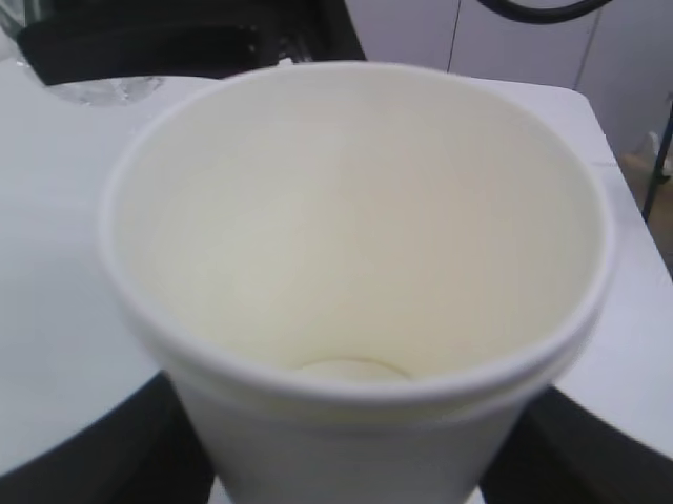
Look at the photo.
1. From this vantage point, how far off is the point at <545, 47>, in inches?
54.5 inches
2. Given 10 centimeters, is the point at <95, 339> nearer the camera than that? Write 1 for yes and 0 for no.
0
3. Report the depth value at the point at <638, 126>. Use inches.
59.8 inches
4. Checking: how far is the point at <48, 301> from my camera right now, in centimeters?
24.9 centimeters
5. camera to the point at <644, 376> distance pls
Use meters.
0.231 meters
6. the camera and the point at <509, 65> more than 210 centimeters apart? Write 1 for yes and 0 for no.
0
